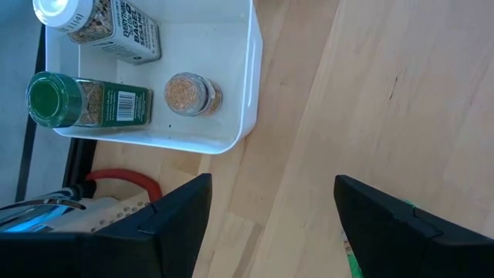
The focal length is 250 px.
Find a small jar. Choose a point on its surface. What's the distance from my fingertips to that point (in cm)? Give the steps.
Where the fingertips would meet: at (272, 185), depth ≈ 11.0 cm
Small jar: at (193, 93), depth ≈ 21.9 cm
Forward = object depth − fingertip depth = 21.9 − 11.0 = 10.9 cm
Right of the fingertips ≈ -5.9 cm
Down from the fingertips ≈ -6.1 cm
Distance = √(forward² + right² + down²) = √(10.9² + (-5.9)² + (-6.1)²) = 13.8 cm
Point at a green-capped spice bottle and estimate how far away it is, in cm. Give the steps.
Pixel: (71, 101)
Edge pixels: (86, 126), (91, 79)
Span in pixels = √((91 − 86)² + (126 − 79)²) = 47 px
Actual span ≈ 4.0 cm
Depth = focal length × actual span ÷ span in pixels = 250 × 4.0 ÷ 47 = 21.3 cm
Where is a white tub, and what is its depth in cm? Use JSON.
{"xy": [210, 33], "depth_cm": 27.4}
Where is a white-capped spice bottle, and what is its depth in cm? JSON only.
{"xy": [105, 24], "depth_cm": 21.0}
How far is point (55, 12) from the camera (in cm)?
18.6
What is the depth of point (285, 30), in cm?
25.8
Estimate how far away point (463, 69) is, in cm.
22.3
